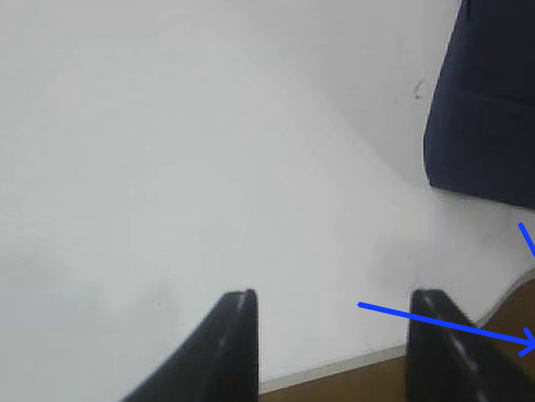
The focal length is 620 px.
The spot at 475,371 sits 0.09 metres from the camera.
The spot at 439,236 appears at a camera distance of 0.36 metres.
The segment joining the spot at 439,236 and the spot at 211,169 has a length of 0.15 metres.
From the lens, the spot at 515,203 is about 0.35 metres away.
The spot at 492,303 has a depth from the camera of 0.34 metres.
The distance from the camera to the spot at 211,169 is 0.41 metres.
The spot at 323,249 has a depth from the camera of 0.37 metres.
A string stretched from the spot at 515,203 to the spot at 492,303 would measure 0.06 metres.
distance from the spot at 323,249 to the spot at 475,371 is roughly 0.28 metres
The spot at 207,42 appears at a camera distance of 0.48 metres.
